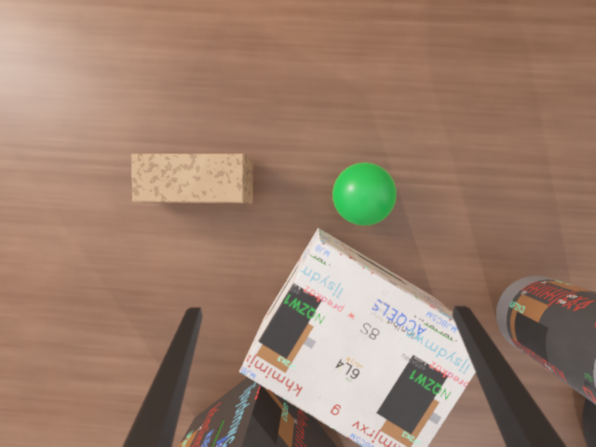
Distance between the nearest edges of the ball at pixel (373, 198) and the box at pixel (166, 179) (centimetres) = 5.4
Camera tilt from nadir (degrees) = 4
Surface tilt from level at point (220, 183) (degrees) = 0
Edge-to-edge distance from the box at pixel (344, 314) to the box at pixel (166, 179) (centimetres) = 4.8
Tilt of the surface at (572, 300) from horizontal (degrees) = 90
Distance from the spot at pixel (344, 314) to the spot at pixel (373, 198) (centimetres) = 8.0
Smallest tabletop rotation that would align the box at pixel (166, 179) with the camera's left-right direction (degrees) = 0
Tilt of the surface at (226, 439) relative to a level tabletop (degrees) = 90
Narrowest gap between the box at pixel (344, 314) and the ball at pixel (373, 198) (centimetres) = 1.4
